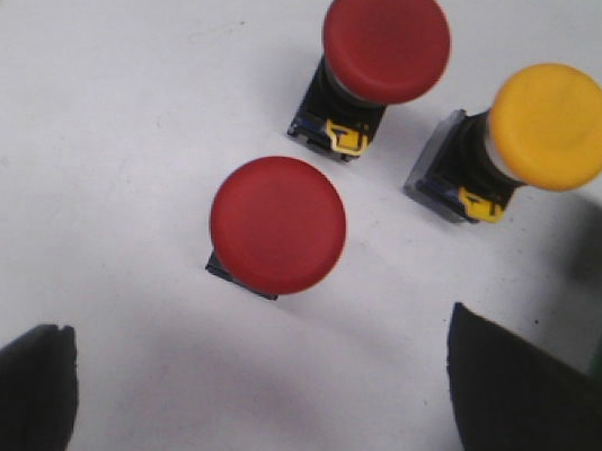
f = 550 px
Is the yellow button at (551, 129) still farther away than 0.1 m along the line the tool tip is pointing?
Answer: no
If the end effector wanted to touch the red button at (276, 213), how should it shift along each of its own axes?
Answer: 0.005 m right, then 0.023 m up, then 0.047 m forward
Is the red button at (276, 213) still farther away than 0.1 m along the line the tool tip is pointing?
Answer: no
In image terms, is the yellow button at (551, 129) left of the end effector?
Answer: no
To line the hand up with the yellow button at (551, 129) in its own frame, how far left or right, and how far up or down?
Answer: 0.086 m right, then 0.043 m up
